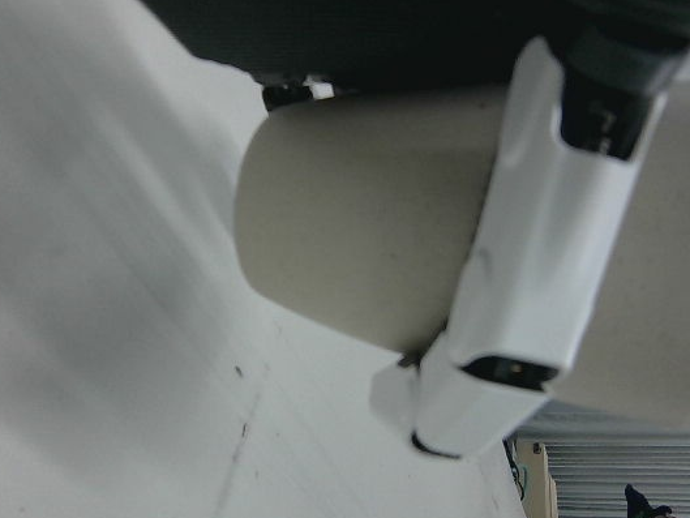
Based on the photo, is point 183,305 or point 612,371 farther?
point 183,305

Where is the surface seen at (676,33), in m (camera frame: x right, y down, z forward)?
(0.036, -0.025, 0.064)

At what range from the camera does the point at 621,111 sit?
0.07 metres

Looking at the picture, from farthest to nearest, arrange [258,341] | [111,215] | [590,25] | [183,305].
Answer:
[258,341], [183,305], [111,215], [590,25]

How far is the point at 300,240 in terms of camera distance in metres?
0.12

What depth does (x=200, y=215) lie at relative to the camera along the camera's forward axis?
10.83 inches

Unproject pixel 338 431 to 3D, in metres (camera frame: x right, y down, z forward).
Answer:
(-0.004, 0.113, 0.398)

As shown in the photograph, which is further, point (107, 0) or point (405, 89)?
point (107, 0)

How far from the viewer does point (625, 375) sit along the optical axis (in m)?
0.10

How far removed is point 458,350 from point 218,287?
8.27 inches

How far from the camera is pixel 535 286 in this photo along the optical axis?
79mm

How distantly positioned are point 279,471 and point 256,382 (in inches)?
2.06

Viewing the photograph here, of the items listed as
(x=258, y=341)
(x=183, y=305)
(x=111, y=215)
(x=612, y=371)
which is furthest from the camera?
(x=258, y=341)

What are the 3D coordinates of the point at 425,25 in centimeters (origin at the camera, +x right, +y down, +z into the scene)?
(1.1, -3.3, 8.4)

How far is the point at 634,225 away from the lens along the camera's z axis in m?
0.09

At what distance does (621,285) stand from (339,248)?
0.158 ft

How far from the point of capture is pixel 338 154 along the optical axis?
11.2cm

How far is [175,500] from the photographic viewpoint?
0.24 m

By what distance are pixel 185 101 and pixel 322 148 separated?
18.2cm

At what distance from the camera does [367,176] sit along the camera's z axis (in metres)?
0.11

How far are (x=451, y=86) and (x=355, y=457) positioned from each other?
358 mm

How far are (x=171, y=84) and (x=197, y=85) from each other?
2.0 cm

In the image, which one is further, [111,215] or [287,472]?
[287,472]
